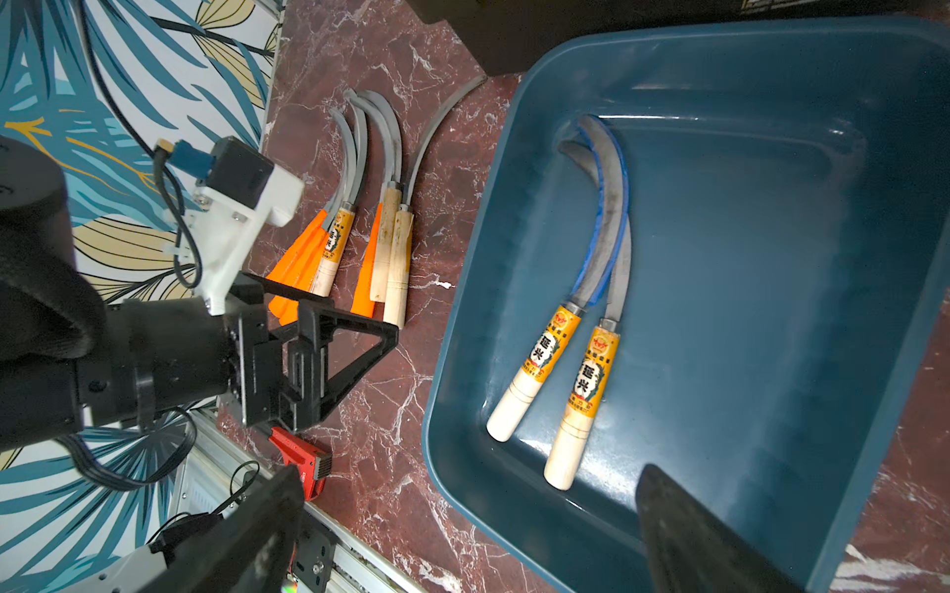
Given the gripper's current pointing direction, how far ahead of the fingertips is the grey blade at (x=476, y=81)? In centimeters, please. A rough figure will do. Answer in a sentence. Counting only the direction the gripper points, the grey blade at (x=476, y=81) is ahead of the jaw tips by 37 cm.
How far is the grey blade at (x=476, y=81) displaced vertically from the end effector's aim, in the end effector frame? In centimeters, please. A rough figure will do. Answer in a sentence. The vertical component of the grey blade at (x=476, y=81)'s offset from the gripper axis, in the wrist image, is 12 cm up.
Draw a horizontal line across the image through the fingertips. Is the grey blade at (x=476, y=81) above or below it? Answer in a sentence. In the image, the grey blade at (x=476, y=81) is above the fingertips.
